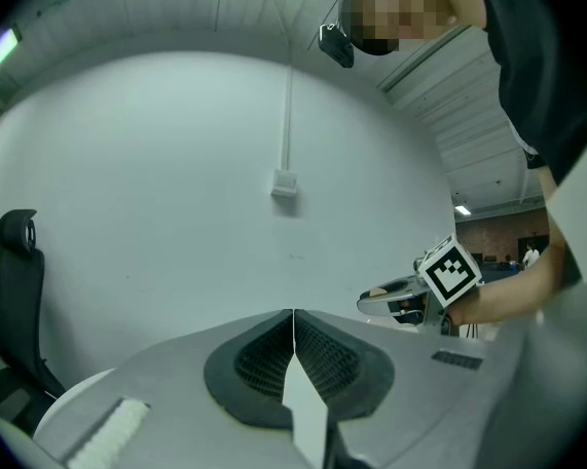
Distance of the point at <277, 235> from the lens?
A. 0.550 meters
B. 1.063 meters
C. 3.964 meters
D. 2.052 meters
A
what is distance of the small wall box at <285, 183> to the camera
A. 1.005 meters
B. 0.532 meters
B
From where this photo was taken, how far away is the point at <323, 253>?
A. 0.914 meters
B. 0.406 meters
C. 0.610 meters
C
